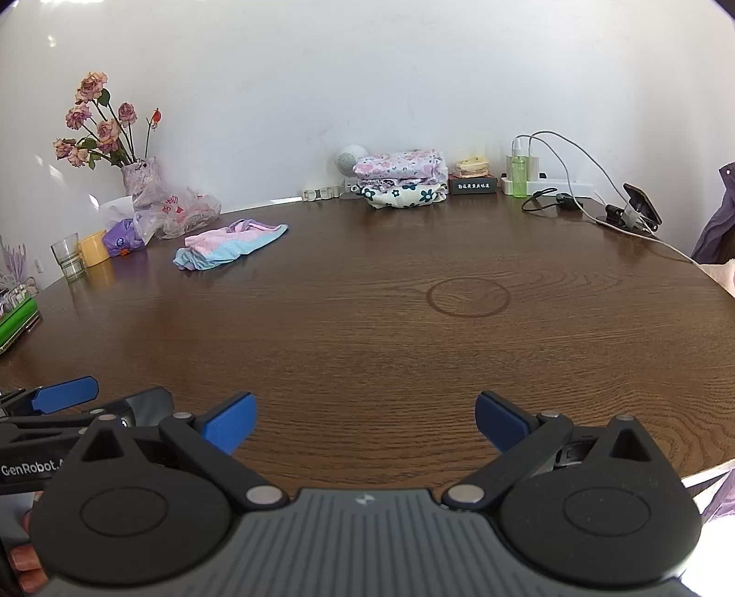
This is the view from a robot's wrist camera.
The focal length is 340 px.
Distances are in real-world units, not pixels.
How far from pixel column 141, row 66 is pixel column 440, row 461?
About 129.5 cm.

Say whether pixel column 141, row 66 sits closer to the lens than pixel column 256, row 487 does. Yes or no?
No.

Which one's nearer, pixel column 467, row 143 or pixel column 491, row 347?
Pixel column 491, row 347.

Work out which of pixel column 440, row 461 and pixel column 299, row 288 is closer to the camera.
Pixel column 440, row 461.

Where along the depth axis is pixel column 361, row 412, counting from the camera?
About 19.7 cm.

